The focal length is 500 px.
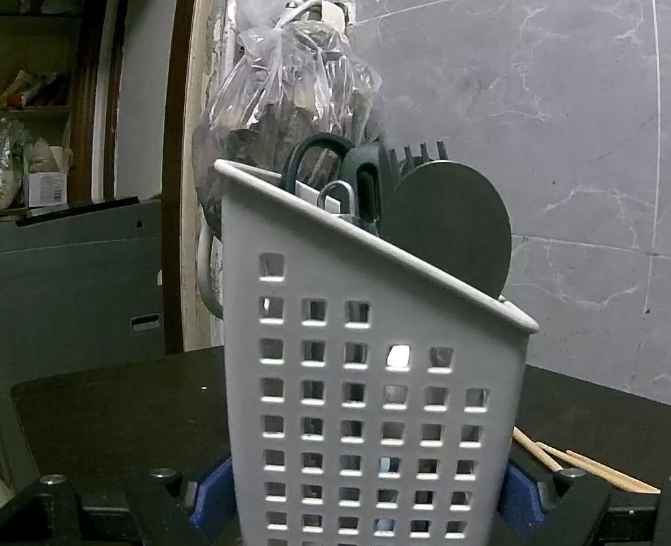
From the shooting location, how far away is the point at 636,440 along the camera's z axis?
0.333m

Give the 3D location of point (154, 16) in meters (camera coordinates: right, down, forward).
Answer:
(-0.592, -0.844, 1.410)

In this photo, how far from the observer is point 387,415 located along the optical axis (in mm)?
99

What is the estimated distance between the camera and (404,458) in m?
0.100

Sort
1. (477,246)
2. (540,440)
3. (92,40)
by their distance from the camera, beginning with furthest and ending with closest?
(92,40)
(540,440)
(477,246)

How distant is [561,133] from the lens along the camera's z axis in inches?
19.04

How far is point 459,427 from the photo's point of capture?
0.099 metres

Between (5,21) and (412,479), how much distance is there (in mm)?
2151

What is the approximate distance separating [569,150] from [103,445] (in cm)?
50.7

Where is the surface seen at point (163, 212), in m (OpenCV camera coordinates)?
(-0.312, -0.113, 0.873)

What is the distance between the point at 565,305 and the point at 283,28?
0.474 metres

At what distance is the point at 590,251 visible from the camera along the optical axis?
18.48 inches

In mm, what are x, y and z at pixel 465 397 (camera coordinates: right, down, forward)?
(27, 25, 99)

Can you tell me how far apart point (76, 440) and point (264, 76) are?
1.344ft

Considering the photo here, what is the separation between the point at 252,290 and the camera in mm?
98

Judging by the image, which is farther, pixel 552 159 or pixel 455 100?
pixel 455 100

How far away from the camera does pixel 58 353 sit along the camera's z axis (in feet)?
3.277

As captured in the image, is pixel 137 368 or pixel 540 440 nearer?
pixel 540 440

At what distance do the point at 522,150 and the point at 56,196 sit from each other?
1.693 m

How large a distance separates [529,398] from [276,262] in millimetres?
395

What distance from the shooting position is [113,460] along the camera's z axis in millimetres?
296

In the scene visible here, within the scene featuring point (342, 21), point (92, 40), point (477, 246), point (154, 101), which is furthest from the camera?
point (92, 40)

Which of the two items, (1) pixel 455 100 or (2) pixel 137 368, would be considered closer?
(2) pixel 137 368
